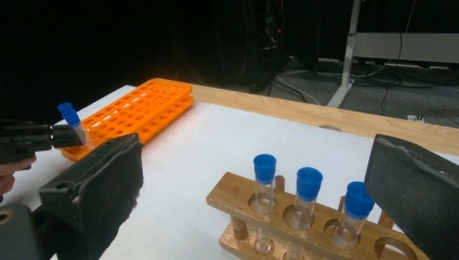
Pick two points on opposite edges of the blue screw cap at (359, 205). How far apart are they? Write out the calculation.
Real span: about 2.1 cm
Edges: (359, 182), (359, 218)
Span in pixels = 218 - 182 = 36 px
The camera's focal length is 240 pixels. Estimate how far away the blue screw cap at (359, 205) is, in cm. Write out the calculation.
Depth = focal length * real span / span in pixels = 240 * 2.1 / 36 = 14.0 cm
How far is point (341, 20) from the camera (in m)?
1.803
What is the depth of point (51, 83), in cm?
101.9
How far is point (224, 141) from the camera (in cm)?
39.6
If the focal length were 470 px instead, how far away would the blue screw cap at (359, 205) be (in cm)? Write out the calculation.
Depth = focal length * real span / span in pixels = 470 * 2.1 / 36 = 27.4 cm
